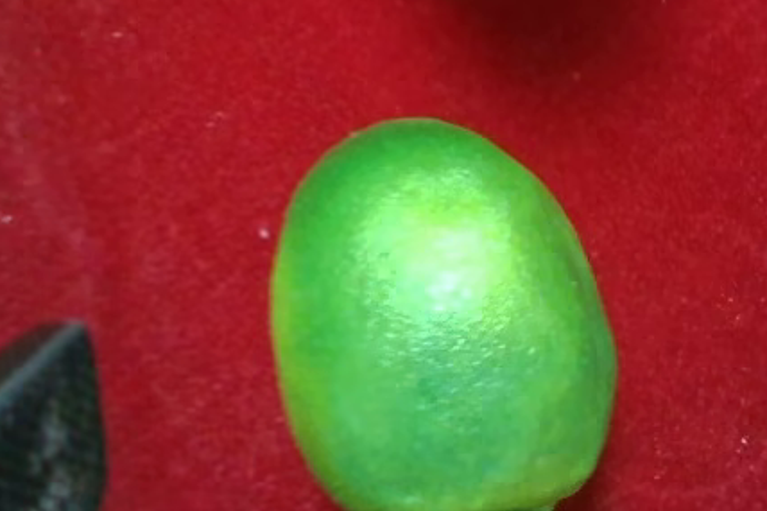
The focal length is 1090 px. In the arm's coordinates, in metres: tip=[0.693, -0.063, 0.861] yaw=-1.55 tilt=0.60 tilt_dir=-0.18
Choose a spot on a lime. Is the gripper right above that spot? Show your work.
Lime: at (441, 327)
Going straight down, the gripper lands at: (433, 363)
Offset right in the image: about 0.001 m
Offset up in the image: about 0.006 m
Image right, in the arm's axes = (cos(yaw), sin(yaw)) = (cos(-1.55), sin(-1.55)) = (0.021, -1.000)
Image up, in the arm's axes = (-sin(yaw), cos(yaw)) = (1.000, 0.021)
Move = offset right * image right + offset up * image up = 0.001 * (0.021, -1.000) + 0.006 * (1.000, 0.021) = (0.006, -0.001) m
Target = tip + move = (0.693, -0.063) + (0.006, -0.001) = (0.699, -0.064) m
Length of the move = sqrt(0.006^2 + (-0.001)^2) = 0.006 m
Lined up (within 0.02 m)? 0.006 < 0.02, so yes
